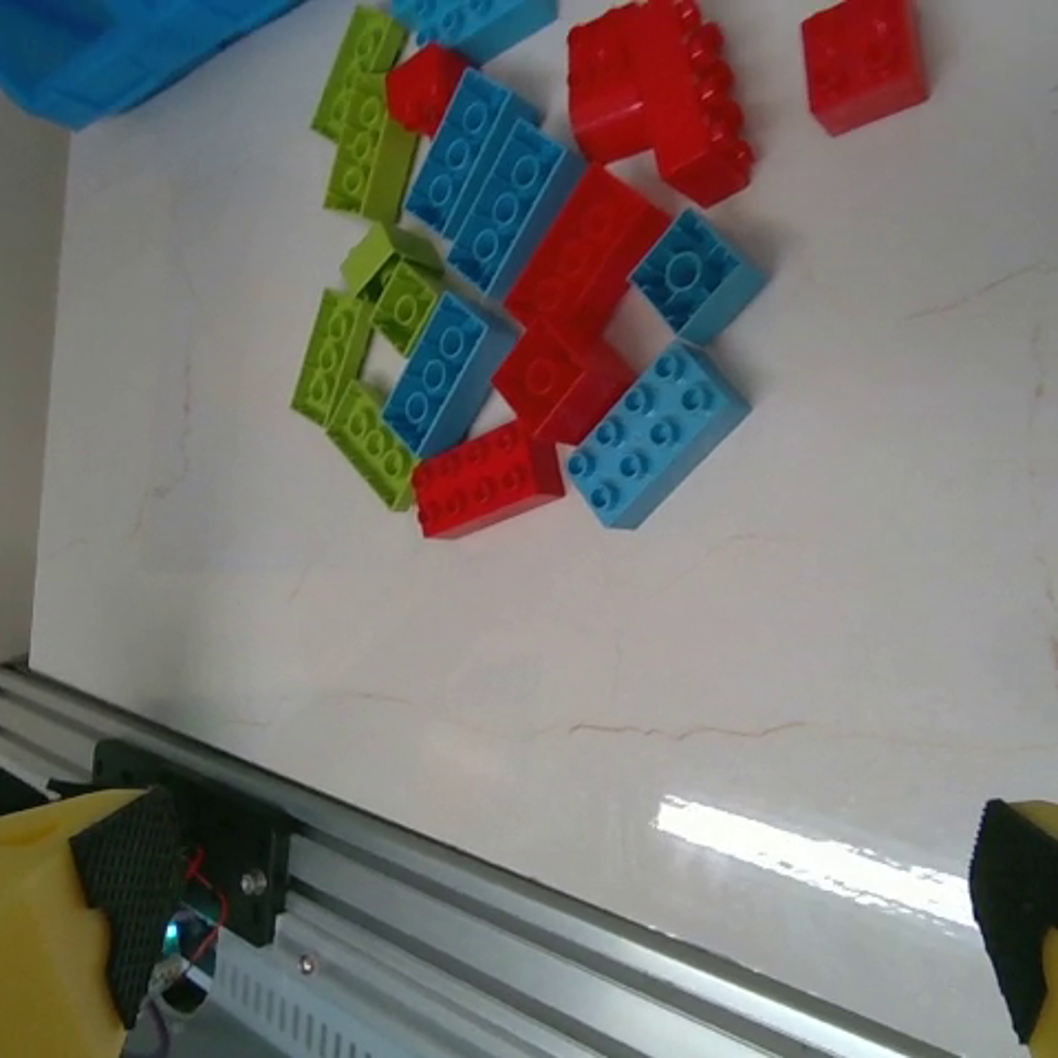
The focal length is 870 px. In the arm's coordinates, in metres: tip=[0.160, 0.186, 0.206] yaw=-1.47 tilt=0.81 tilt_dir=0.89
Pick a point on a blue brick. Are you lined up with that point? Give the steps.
Blue brick: pixel (697, 281)
Where the gripper would land, going straight down: (978, 685)
Gap right in the picture ≈ -0.078 m
Gap up in the picture ≈ 0.130 m
Picture right, in the arm's axes = (cos(yaw), sin(yaw)) = (cos(-1.47), sin(-1.47)) = (0.101, -0.995)
Picture up, in the arm's axes = (-sin(yaw), cos(yaw)) = (0.995, 0.101)
Move = gap right × picture right + gap up × picture up = -0.078 × (0.101, -0.995) + 0.130 × (0.995, 0.101) = (0.121, 0.091) m
Target = tip + move = (0.160, 0.186) + (0.121, 0.091) = (0.281, 0.277) m
Distance to move = √(0.121² + 0.091²) = 0.151 m
Lined up (within 0.02 m)? 0.151 ≥ 0.02, so no
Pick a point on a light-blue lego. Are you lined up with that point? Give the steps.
Light-blue lego: pixel (679, 408)
Where the gripper would land, going straight down: (978, 685)
Gap right in the picture ≈ -0.085 m
Gap up in the picture ≈ 0.087 m
Picture right, in the arm's axes = (cos(yaw), sin(yaw)) = (cos(-1.47), sin(-1.47)) = (0.101, -0.995)
Picture up, in the arm's axes = (-sin(yaw), cos(yaw)) = (0.995, 0.101)
Move = gap right × picture right + gap up × picture up = -0.085 × (0.101, -0.995) + 0.087 × (0.995, 0.101) = (0.078, 0.093) m
Target = tip + move = (0.160, 0.186) + (0.078, 0.093) = (0.238, 0.279) m
Distance to move = √(0.078² + 0.093²) = 0.121 m
Lined up (within 0.02 m)? 0.121 ≥ 0.02, so no
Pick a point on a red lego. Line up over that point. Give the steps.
Red lego: pixel (865, 65)
Where the gripper would land, going straight down: (978, 685)
Gap right in the picture ≈ -0.022 m
Gap up in the picture ≈ 0.183 m
Picture right, in the arm's axes = (cos(yaw), sin(yaw)) = (cos(-1.47), sin(-1.47)) = (0.101, -0.995)
Picture up, in the arm's axes = (-sin(yaw), cos(yaw)) = (0.995, 0.101)
Move = gap right × picture right + gap up × picture up = -0.022 × (0.101, -0.995) + 0.183 × (0.995, 0.101) = (0.180, 0.040) m
Target = tip + move = (0.160, 0.186) + (0.180, 0.040) = (0.340, 0.226) m
Distance to move = √(0.180² + 0.040²) = 0.184 m
Lined up before moving (within 0.02 m)? 0.184 ≥ 0.02, so no
